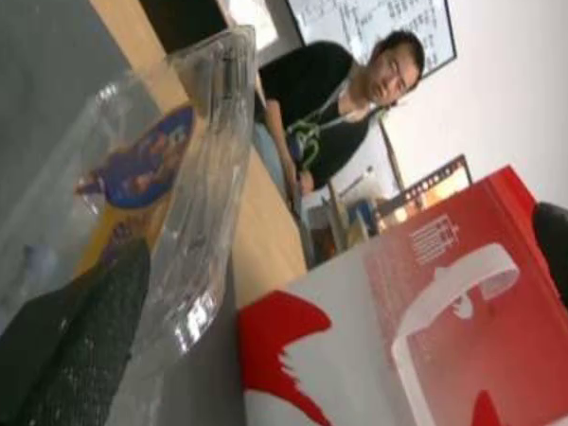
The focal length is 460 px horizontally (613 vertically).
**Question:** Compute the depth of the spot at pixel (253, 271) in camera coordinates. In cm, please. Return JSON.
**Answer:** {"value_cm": 57.9}

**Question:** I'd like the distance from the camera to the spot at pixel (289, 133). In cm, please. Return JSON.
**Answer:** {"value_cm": 200.9}

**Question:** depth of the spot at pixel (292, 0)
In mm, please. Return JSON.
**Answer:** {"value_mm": 2503}

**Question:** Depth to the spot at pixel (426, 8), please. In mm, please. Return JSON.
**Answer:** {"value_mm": 2698}

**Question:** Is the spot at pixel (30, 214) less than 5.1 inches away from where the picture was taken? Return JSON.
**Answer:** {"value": false}

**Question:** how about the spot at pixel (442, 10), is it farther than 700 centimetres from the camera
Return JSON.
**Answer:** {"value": false}

